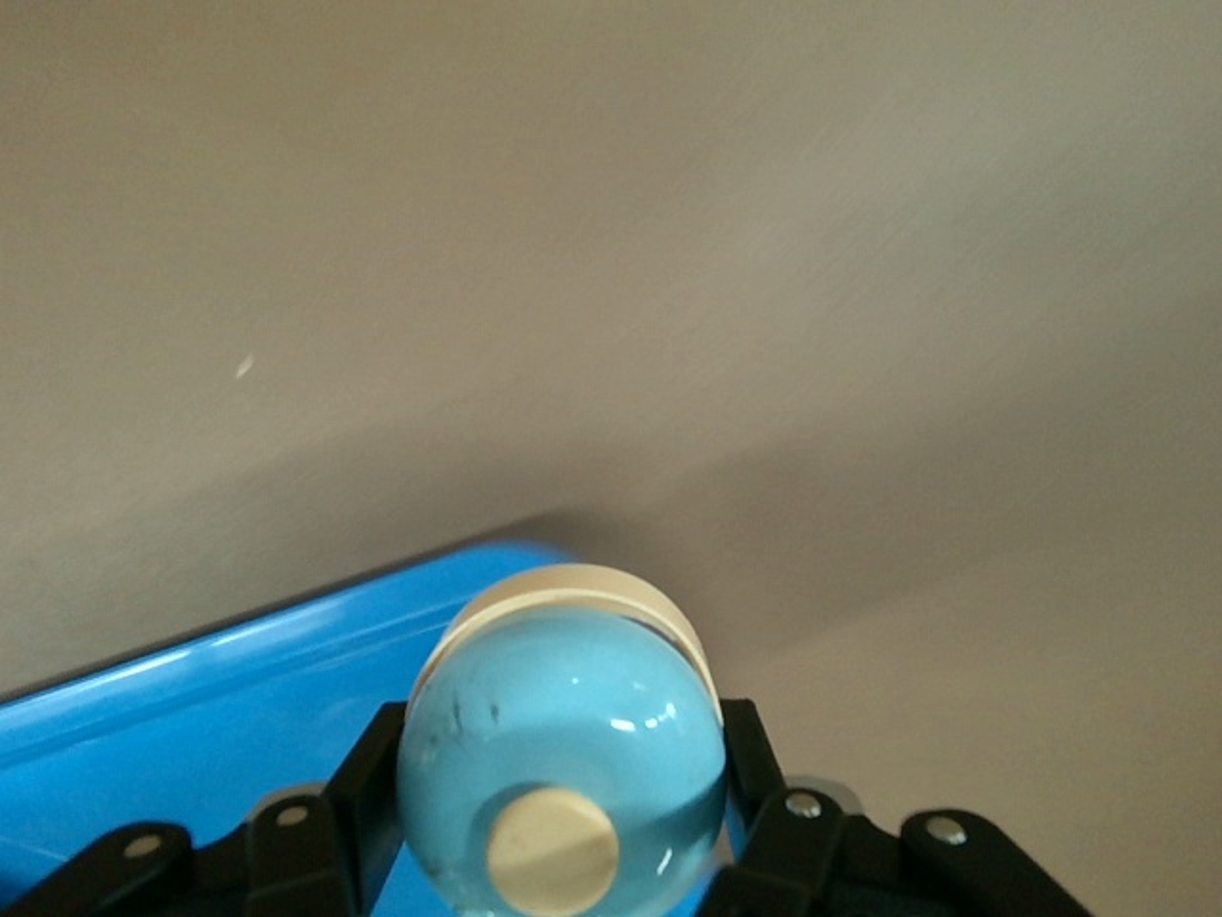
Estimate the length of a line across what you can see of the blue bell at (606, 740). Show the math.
Real span: about 5.5 cm
Endpoints: (400, 740), (724, 740)
Apparent span = 724 - 400 = 324 px
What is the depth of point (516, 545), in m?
0.24
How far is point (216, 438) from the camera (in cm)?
23.9
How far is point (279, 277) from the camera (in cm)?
23.5
